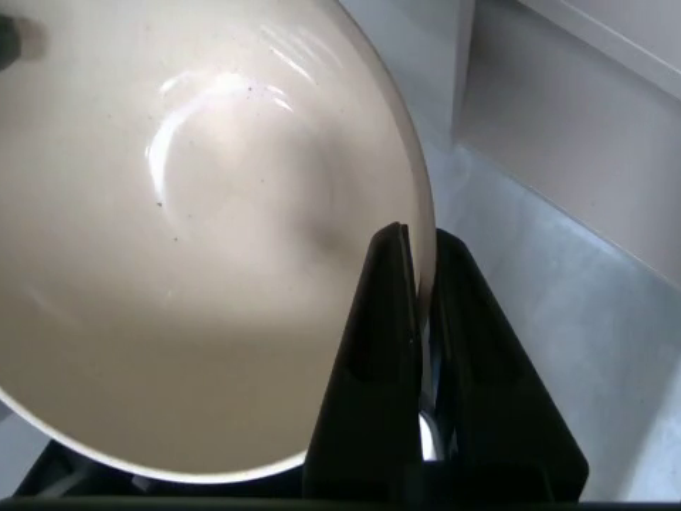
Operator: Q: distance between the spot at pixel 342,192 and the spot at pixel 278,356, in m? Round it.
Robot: Roughly 0.07 m in a straight line.
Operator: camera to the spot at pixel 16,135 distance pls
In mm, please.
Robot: Around 180 mm.
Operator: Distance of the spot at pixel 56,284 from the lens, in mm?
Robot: About 192 mm from the camera.
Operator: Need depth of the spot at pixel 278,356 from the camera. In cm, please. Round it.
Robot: Roughly 19 cm.
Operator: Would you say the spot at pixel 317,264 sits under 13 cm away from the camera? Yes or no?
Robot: No.
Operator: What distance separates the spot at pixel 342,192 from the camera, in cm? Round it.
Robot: Roughly 19 cm from the viewpoint.
